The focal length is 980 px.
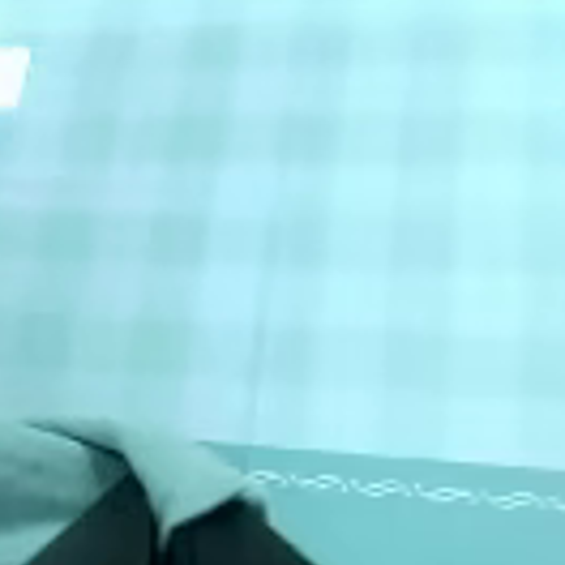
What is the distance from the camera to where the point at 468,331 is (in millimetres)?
597

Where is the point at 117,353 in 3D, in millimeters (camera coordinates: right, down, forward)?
(-105, 45, 622)

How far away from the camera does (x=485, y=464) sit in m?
0.56

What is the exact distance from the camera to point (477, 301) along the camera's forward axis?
60.5 cm

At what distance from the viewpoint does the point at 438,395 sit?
584 mm

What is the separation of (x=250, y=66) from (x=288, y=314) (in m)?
0.19

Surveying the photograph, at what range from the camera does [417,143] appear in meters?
0.66

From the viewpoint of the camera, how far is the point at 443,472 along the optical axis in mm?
566

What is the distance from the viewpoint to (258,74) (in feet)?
2.28

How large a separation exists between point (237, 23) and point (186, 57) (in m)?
0.05

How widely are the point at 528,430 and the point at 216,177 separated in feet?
0.84

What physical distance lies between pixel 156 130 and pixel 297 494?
27.7cm

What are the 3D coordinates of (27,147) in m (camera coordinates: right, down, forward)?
(-0.184, -0.098, 0.697)

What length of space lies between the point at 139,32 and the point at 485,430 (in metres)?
0.38

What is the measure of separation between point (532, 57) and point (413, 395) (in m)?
0.24

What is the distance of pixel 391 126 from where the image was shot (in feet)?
2.18

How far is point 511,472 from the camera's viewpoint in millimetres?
561

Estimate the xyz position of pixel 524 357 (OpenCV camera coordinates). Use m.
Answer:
(0.137, 0.043, 0.586)
